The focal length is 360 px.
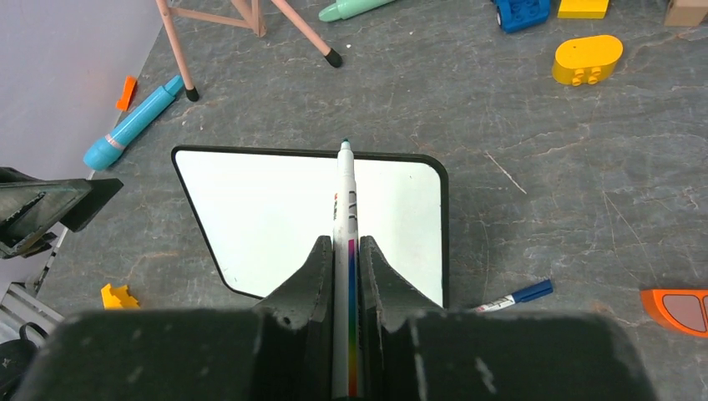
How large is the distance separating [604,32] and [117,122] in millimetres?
832

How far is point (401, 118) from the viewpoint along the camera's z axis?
48.9 centimetres

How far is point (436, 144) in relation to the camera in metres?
0.460

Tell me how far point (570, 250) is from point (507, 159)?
12.1 cm

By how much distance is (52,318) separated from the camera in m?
0.620

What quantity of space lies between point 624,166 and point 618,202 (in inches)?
1.59

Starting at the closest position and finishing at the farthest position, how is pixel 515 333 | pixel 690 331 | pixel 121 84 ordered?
1. pixel 515 333
2. pixel 690 331
3. pixel 121 84

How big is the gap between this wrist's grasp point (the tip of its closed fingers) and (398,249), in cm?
18.3

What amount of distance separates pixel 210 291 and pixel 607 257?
49.5 cm

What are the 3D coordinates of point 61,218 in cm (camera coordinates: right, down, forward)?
(-28.7, 1.6, 35.2)

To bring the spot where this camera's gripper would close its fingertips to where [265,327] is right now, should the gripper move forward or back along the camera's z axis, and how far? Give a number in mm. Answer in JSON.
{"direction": "back", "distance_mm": 110}

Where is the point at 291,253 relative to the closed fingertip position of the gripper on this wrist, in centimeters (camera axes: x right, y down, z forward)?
(-6.4, 3.9, 24.2)

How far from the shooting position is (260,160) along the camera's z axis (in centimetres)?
33.9

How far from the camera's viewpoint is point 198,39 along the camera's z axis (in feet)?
2.292

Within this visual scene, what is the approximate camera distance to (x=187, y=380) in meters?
0.030

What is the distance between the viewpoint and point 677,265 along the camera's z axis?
1.111ft

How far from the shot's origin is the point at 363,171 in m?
0.297

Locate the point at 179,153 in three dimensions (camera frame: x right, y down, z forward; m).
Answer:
(-0.184, -0.052, 0.383)

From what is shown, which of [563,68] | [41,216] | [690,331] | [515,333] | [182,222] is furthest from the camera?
[182,222]

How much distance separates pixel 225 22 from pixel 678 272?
26.72 inches

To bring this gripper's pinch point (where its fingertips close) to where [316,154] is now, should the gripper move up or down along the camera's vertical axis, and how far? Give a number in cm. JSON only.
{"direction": "up", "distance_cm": 5.8}

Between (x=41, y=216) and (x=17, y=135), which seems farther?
(x=17, y=135)

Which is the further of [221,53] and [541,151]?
[221,53]

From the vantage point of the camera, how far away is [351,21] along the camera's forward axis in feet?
1.869

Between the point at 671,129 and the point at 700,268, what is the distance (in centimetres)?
14.2

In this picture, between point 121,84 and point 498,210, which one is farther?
point 121,84

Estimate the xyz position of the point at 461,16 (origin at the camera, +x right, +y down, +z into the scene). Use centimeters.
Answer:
(15.2, -26.0, 50.1)
